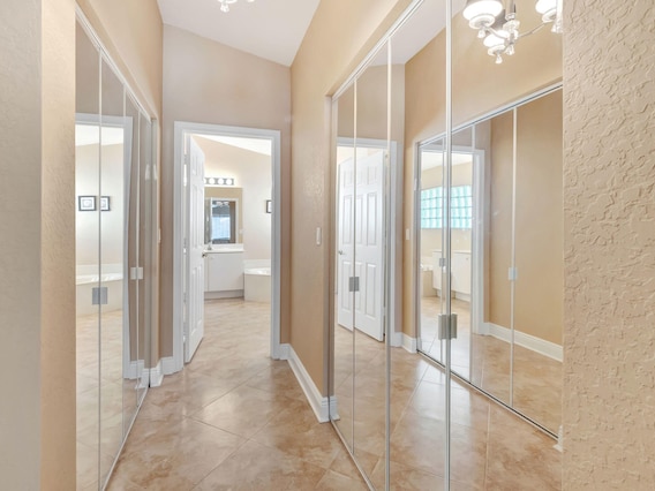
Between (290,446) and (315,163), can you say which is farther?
(315,163)

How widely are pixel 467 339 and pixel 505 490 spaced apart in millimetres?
410

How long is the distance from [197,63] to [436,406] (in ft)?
10.3

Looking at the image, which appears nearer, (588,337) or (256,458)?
(588,337)

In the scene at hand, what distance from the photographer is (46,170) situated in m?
1.03

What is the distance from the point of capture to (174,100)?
9.78 feet

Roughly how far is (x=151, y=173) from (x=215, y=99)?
36.2 inches

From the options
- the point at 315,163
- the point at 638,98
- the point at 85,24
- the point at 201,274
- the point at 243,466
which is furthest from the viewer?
the point at 201,274

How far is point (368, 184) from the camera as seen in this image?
185 cm

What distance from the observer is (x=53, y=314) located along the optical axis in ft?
3.54

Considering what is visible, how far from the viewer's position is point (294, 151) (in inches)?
125

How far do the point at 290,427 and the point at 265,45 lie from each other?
2.95 metres

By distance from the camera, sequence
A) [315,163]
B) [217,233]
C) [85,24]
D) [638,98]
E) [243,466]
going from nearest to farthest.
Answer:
[638,98], [85,24], [243,466], [315,163], [217,233]

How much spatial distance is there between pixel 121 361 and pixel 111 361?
211 millimetres

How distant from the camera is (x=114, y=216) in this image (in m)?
1.83

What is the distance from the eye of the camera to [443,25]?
1.23m

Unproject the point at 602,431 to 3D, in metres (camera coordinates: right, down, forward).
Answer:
(0.43, 0.29, 0.56)

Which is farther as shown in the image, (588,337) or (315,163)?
(315,163)

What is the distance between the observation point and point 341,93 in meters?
2.17

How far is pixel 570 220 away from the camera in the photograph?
0.62 metres

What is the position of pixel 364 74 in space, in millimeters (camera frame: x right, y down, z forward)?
(195, -889, 1866)

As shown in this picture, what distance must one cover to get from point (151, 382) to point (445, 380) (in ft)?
7.81

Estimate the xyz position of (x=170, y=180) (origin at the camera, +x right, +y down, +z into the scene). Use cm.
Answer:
(-129, -54, 297)
